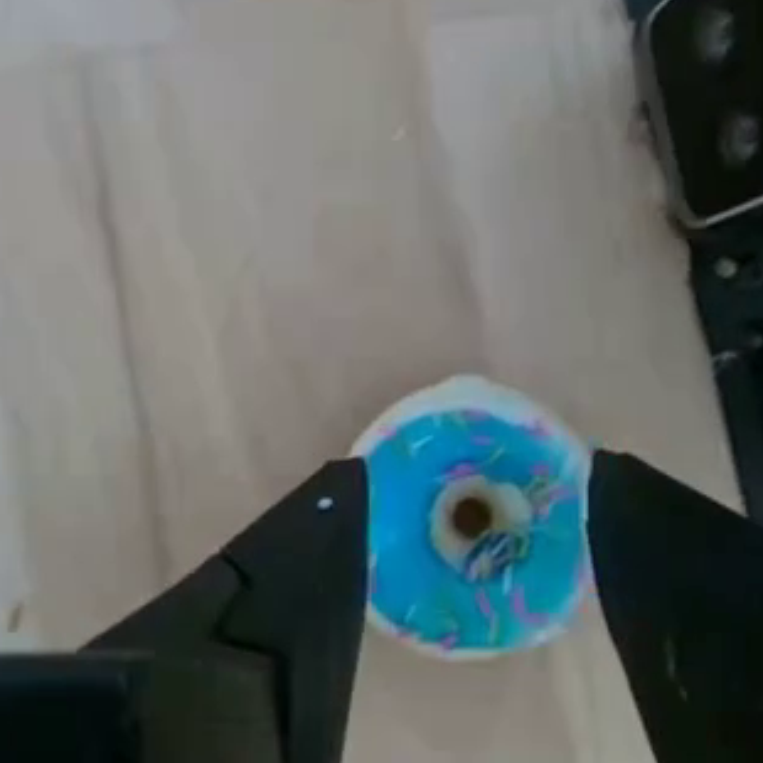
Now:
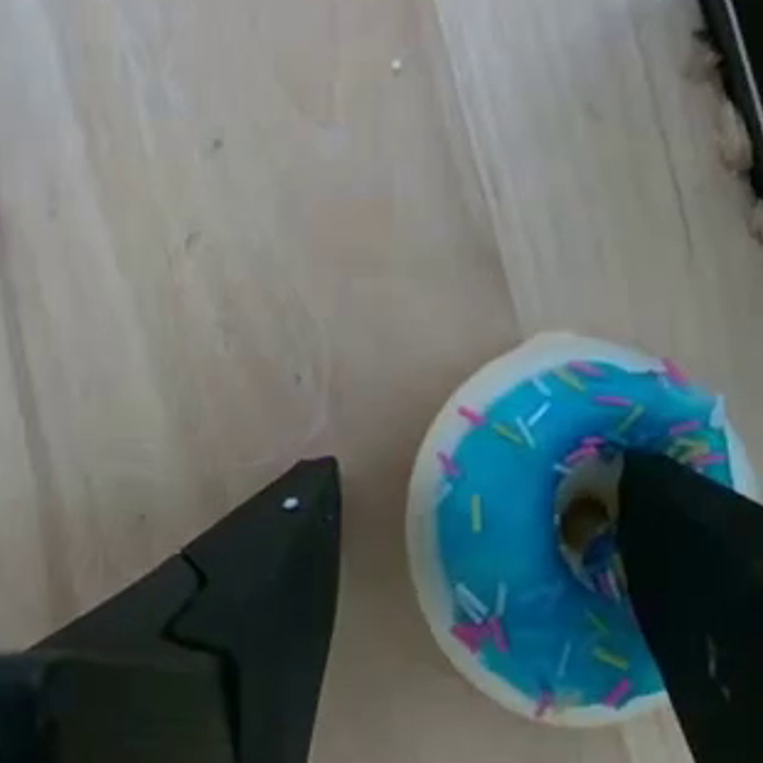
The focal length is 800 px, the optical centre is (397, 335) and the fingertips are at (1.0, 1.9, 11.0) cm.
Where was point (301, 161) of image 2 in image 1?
[327, 206]
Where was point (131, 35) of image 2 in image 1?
[207, 114]
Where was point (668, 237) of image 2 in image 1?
[605, 264]
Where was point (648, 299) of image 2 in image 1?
[586, 312]
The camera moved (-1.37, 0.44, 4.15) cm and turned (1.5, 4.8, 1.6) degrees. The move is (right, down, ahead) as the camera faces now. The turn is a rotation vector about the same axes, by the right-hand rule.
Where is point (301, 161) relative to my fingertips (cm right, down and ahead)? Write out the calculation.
In image 1: (327, 206)
Lens distortion: small
Without the rotation = (327, 206) rotated by (-1.5, -4.8, -1.6) degrees = (256, 229)
Disparity in y = 229 - 161 = 68 px
Pixels from centre = 229 - 335 = -106 px
Depth = (focal length * move down - pixels from centre * move ahead) / disparity = (800 * 0.44 - (-106) * 4.15) / 68 = (352 - (-439.9)) / 68 = 791.9 / 68 = 11.6 cm
Right of the camera = (x - centre x) * depth / focal length = (301 - 397) * 11.6 / 800 = -1.4 cm
Down from the camera = (y - centre y) * depth / focal length = (161 - 335) * 11.6 / 800 = -2.5 cm
From the fingertips = (right, down, depth) - fingertips = (-1.4, -2.5, 11.6) - (1.0, 1.9, 11.0) = (-2.4, -4.4, 0.6) cm
Between the fingers? no
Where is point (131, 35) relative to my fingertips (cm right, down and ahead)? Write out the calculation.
In image 1: (207, 114)
Lens distortion: small
Without the rotation = (207, 114) rotated by (-1.5, -4.8, -1.6) degrees = (130, 138)
Disparity in y = 138 - 35 = 103 px
Pixels from centre = 138 - 335 = -197 px
Depth = (focal length * move down - pixels from centre * move ahead) / disparity = (800 * 0.44 - (-197) * 4.15) / 103 = (352 - (-817.55)) / 103 = 1169.55 / 103 = 11.4 cm
Right of the camera = (x - centre x) * depth / focal length = (131 - 397) * 11.4 / 800 = -3.8 cm
Down from the camera = (y - centre y) * depth / focal length = (35 - 335) * 11.4 / 800 = -4.3 cm
From the fingertips = (right, down, depth) - fingertips = (-3.8, -4.3, 11.4) - (1.0, 1.9, 11.0) = (-4.8, -6.2, 0.4) cm
Between the fingers? no
